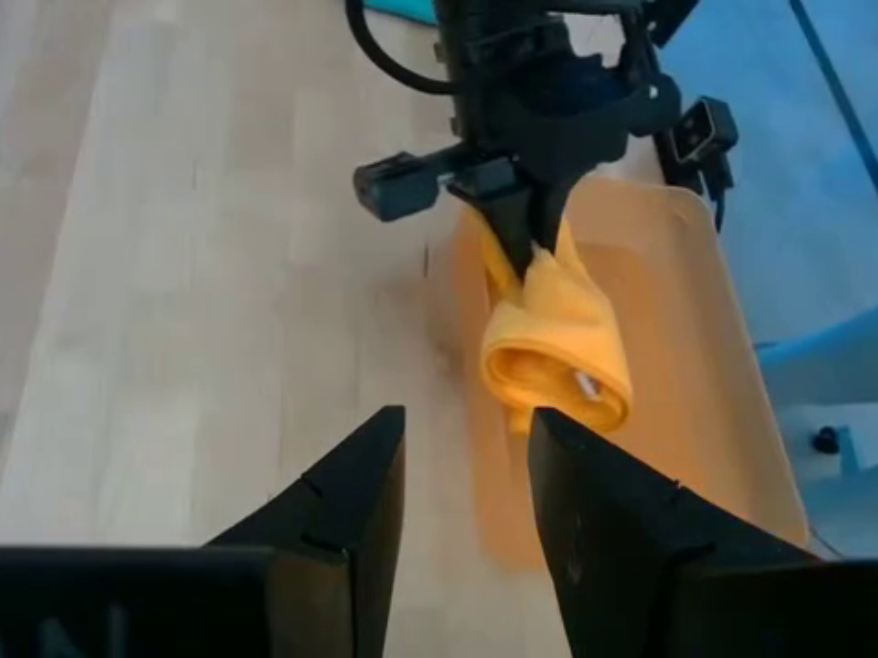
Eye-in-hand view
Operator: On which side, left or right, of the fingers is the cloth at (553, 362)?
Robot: right
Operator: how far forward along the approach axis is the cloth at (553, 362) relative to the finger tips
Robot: 233mm
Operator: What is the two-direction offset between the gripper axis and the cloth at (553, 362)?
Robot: right: 72mm, down: 82mm
